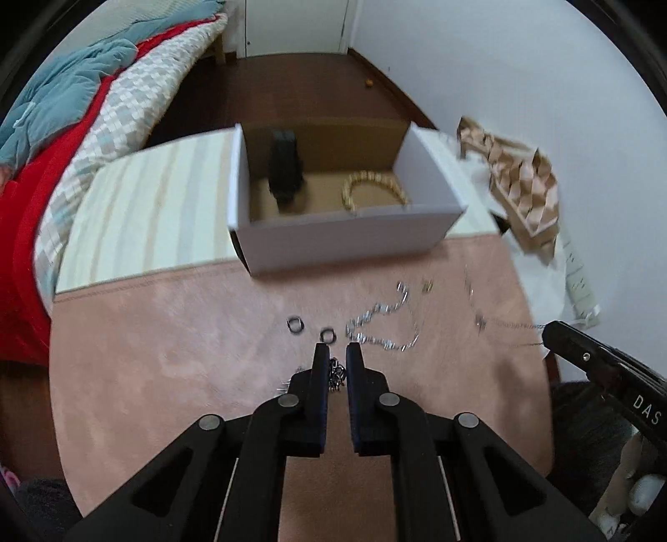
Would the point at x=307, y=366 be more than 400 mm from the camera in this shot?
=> No
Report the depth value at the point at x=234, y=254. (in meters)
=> 0.216 m
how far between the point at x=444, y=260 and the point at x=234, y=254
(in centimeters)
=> 20.4 cm
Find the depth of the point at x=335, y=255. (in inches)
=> 8.4 in
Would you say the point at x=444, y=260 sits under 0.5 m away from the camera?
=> Yes
